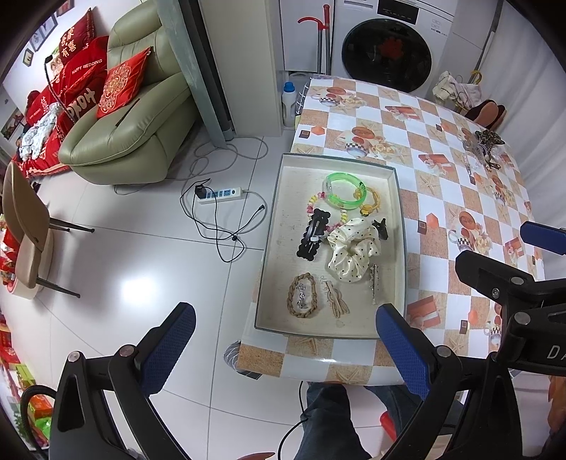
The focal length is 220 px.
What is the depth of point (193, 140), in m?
1.20
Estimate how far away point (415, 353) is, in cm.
6.6
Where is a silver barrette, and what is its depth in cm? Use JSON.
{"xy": [374, 283], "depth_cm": 30.9}
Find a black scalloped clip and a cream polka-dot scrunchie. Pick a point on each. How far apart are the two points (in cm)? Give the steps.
Black scalloped clip: at (313, 234), depth ≈ 33.4 cm
Cream polka-dot scrunchie: at (351, 249), depth ≈ 30.9 cm
Difference in the image plane ≈ 5.8 cm
Depth difference = 33.4 - 30.9 = 2.5 cm
Distance = √(difference in the image plane² + depth difference²) = √(5.8² + 2.5²) = 6.3 cm
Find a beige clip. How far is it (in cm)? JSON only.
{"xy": [336, 299], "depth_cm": 30.4}
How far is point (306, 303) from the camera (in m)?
0.31
